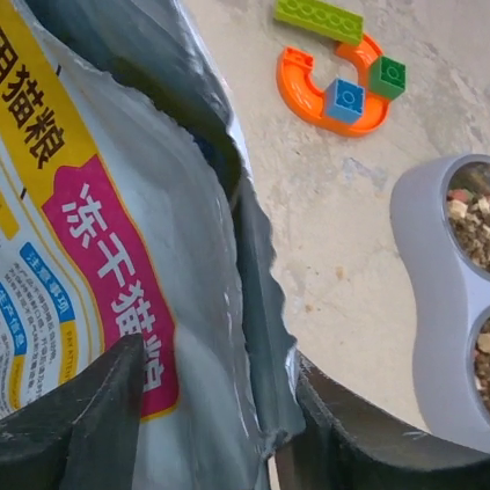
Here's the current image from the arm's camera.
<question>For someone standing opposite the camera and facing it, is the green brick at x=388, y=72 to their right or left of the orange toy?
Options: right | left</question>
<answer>left</answer>
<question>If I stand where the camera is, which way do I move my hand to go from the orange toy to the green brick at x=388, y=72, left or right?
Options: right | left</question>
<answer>right</answer>
